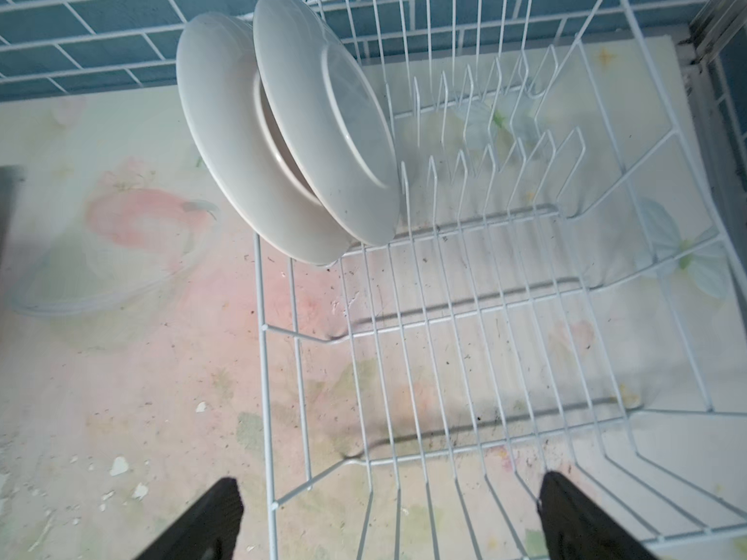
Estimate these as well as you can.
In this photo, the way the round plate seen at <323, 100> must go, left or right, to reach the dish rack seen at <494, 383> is right.
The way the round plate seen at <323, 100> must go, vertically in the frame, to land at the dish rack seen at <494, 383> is down.
